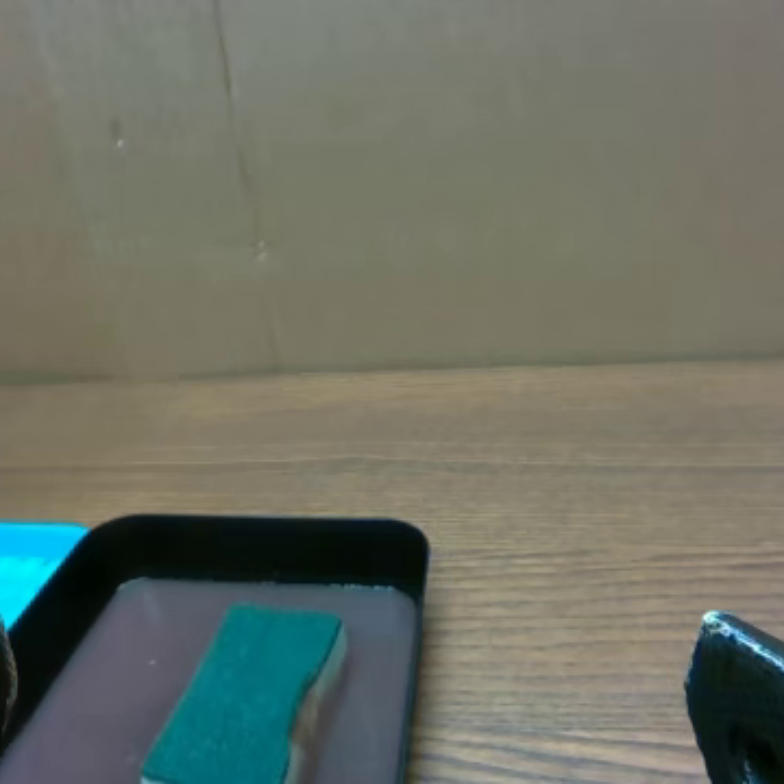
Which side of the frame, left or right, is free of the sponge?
right
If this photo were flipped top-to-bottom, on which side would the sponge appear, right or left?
left
